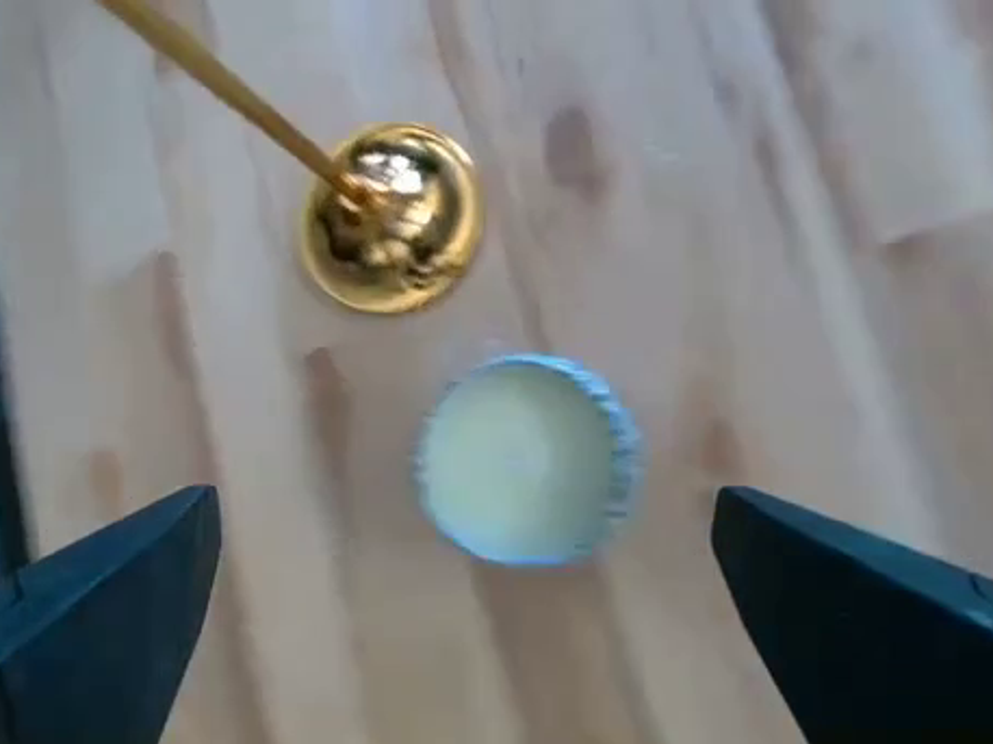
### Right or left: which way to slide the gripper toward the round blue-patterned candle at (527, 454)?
Right for the round blue-patterned candle at (527, 454).

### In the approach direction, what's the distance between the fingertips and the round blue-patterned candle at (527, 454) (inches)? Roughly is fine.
It's 3 inches.

